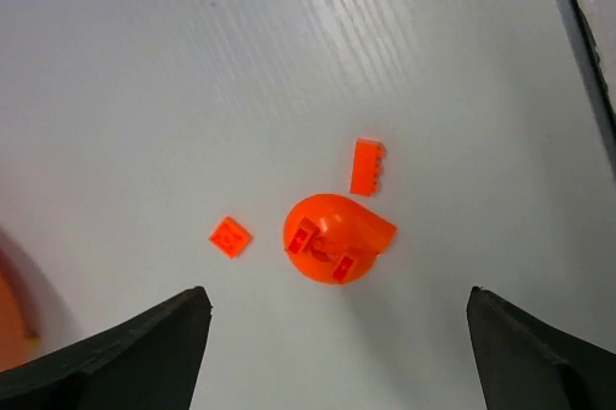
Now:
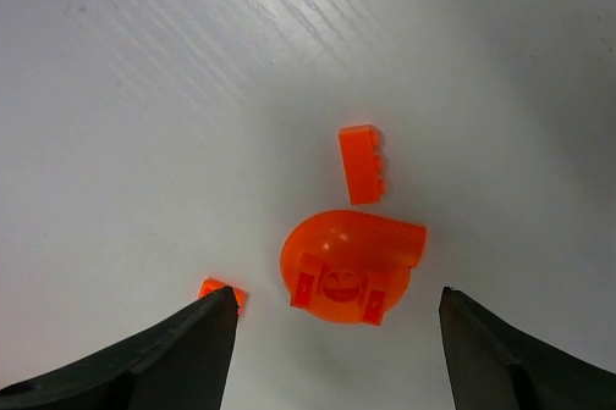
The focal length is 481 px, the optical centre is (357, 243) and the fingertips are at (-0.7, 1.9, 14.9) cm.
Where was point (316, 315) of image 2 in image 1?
[300, 264]
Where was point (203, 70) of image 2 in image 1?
[279, 70]
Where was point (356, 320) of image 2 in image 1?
[326, 276]
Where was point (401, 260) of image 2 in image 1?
[372, 245]
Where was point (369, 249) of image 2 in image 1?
[352, 230]
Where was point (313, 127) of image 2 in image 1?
[340, 132]
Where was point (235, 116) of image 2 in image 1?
[290, 107]
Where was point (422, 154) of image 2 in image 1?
[409, 173]
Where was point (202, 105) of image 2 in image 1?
[270, 93]
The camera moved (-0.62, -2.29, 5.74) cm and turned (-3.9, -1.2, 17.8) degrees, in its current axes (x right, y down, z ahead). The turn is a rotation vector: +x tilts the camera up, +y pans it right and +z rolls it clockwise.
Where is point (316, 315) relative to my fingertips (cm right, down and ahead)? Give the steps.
Match in image 1: (300, 264)
Lens distortion: small
Corrected for the turn = (300, 264) rotated by (3.9, 1.2, -17.8) degrees = (314, 247)
Shift in y = 247 - 315 = -68 px
Pixels from centre = 247 - 243 = 4 px
Depth = (focal length * move down - pixels from centre * move ahead) / shift = (481 * (-2.29) - 4 * 5.74) / (-68) = (-1101.49 - 22.96) / (-68) = -1124.45 / (-68) = 16.5 cm
Right of the camera = (x - centre x) * depth / focal length = (316 - 357) * 16.5 / 481 = -1.4 cm
Down from the camera = (y - centre y) * depth / focal length = (315 - 243) * 16.5 / 481 = 2.5 cm
From the fingertips = (right, down, depth) - fingertips = (-1.4, 2.5, 16.5) - (-0.7, 1.9, 14.9) = (-0.7, 0.6, 1.6) cm
Between the fingers? maybe
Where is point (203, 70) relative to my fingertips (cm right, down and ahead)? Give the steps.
Match in image 1: (279, 70)
Lens distortion: small
Corrected for the turn = (279, 70) rotated by (3.9, 1.2, -17.8) degrees = (232, 65)
Shift in x = 232 - 203 = 29 px
Pixels from centre = 232 - 357 = -125 px
Depth = (focal length * move right - pixels from centre * move ahead) / shift = (481 * (-0.62) - (-125) * 5.74) / 29 = (-298.22 - (-717.5)) / 29 = 419.28 / 29 = 14.5 cm
Right of the camera = (x - centre x) * depth / focal length = (203 - 357) * 14.5 / 481 = -4.6 cm
Down from the camera = (y - centre y) * depth / focal length = (70 - 243) * 14.5 / 481 = -5.2 cm
From the fingertips = (right, down, depth) - fingertips = (-4.6, -5.2, 14.5) - (-0.7, 1.9, 14.9) = (-3.9, -7.1, -0.4) cm
Between the fingers? no
